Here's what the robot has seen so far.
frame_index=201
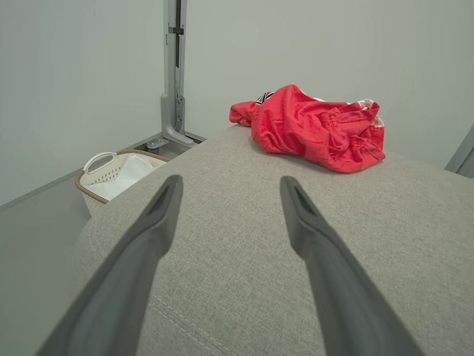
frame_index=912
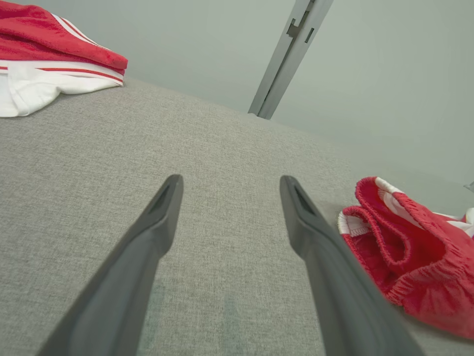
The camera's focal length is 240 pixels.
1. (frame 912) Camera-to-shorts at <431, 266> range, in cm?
roughly 17.5 cm
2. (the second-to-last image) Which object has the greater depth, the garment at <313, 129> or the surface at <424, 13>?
the surface at <424, 13>
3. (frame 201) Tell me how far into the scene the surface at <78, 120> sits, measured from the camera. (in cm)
roughly 69.0 cm
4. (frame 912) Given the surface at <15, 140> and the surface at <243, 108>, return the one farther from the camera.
the surface at <243, 108>
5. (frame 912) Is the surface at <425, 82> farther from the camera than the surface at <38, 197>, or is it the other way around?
the surface at <425, 82>
